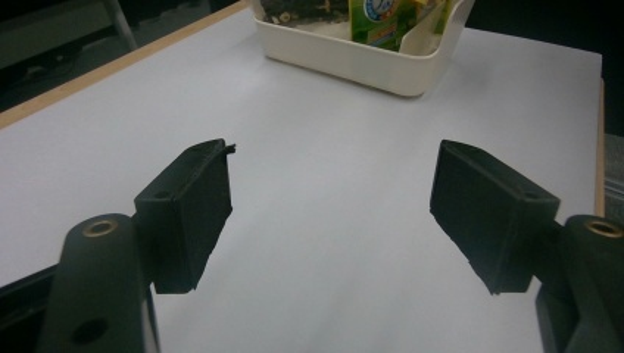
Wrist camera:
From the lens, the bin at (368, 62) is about 332 mm away.
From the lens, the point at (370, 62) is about 330 mm away.
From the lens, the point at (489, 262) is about 83 mm away.
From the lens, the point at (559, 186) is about 257 mm away.
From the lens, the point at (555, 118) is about 319 mm away.
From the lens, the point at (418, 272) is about 208 mm away.
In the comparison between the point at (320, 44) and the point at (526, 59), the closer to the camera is the point at (320, 44).
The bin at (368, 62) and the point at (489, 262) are 287 mm apart.
